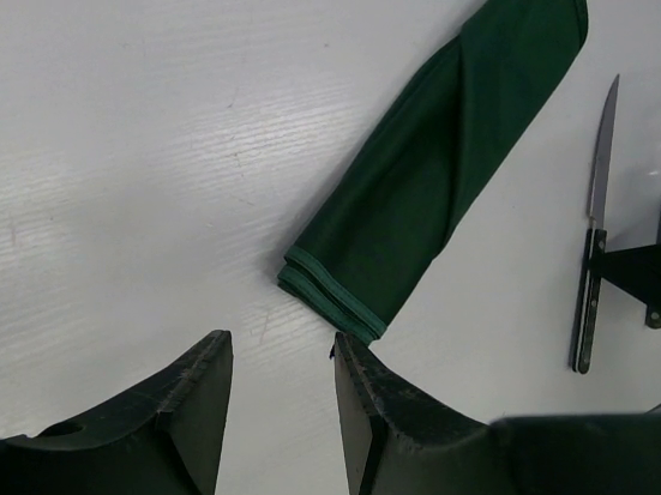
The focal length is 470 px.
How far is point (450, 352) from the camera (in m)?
0.333
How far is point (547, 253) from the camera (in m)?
0.356
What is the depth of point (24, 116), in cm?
21.7
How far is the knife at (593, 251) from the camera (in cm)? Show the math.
Actual size ~ 22.9 cm
Opposite edges: (580, 372), (613, 82)
Apparent size = sqrt((613 - 580)**2 + (372 - 82)**2) = 292 px
Depth = focal length * actual size / apparent size = 470 * 22.9 / 292 = 36.9 cm
